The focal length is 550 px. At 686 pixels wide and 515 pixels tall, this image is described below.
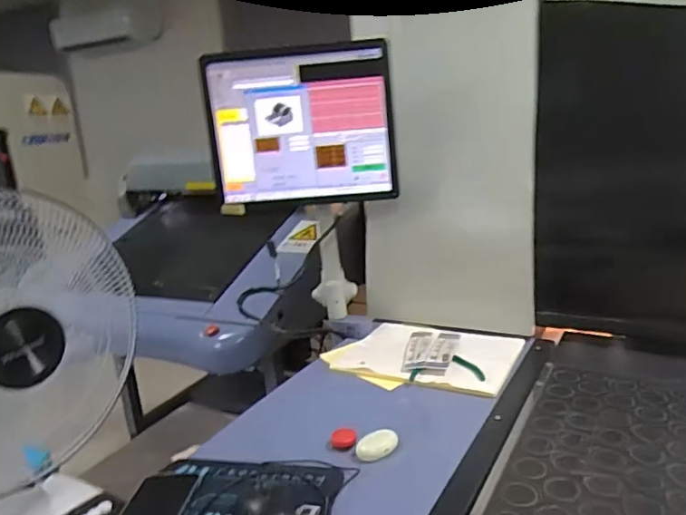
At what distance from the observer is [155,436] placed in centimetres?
136.1

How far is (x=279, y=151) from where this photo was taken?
1111mm

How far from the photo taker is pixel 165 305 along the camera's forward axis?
1.782 meters

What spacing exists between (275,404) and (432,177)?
0.555 meters

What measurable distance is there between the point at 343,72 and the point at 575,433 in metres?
0.753

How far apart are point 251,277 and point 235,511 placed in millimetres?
1278

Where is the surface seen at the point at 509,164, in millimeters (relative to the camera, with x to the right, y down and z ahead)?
(333, -186, 1066)

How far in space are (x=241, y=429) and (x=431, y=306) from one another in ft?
1.597

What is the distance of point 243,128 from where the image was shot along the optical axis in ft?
3.625

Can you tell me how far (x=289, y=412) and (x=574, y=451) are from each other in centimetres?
43.3

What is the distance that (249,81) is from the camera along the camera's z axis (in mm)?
1076

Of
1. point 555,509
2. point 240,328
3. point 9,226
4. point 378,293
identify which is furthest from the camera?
point 240,328

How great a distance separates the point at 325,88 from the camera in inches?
42.22

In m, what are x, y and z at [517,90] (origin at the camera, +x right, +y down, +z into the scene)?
(0.342, -0.327, 1.042)

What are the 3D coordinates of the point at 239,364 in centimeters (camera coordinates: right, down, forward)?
(-33.3, 34.9, 181.3)

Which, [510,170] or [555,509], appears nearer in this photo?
[555,509]

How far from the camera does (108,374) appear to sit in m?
1.086

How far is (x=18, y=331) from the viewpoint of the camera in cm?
90.6

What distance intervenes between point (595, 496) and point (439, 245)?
2.029 ft

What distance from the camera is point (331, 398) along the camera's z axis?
0.918 m

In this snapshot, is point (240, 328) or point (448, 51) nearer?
point (448, 51)

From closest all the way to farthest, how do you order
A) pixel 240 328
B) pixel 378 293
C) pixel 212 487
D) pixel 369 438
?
pixel 212 487 → pixel 369 438 → pixel 378 293 → pixel 240 328
